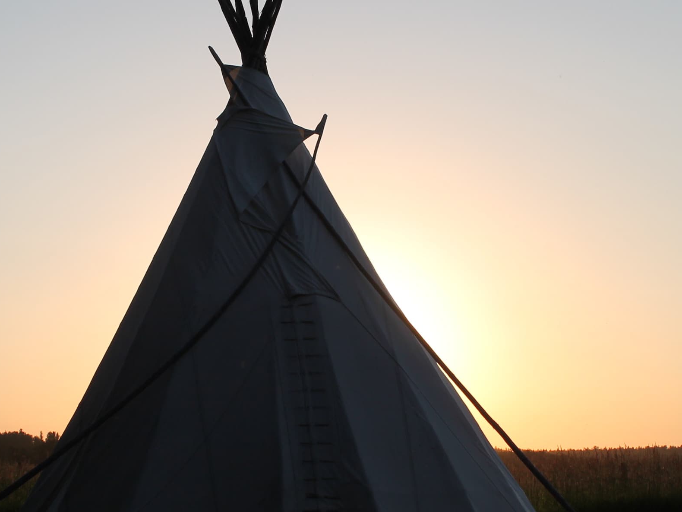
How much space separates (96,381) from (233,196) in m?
1.76

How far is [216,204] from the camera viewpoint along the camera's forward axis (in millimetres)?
7696

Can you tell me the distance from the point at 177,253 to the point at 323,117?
1.58 metres

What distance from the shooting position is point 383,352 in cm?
726

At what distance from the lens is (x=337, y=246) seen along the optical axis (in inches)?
305

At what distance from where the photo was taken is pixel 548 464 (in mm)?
18162

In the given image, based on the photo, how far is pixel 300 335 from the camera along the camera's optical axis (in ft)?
23.1

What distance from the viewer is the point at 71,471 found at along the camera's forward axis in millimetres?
7077

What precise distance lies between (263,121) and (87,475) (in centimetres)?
301

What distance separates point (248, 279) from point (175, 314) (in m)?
0.58

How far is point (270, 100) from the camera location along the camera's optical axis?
27.1ft

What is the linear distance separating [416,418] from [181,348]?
5.47 feet

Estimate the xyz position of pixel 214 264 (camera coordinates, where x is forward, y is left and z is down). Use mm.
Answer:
(7392, 918, 58)

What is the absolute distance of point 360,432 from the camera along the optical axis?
6.62 m

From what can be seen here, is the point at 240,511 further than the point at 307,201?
No

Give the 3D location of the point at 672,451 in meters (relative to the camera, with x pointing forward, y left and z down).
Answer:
(17.97, -5.70, 3.36)

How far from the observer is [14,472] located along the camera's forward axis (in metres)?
14.9

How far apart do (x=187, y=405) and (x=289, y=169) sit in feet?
6.84

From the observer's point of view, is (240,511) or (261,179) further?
(261,179)

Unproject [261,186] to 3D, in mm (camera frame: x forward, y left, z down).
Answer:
(7710, 601, -522)
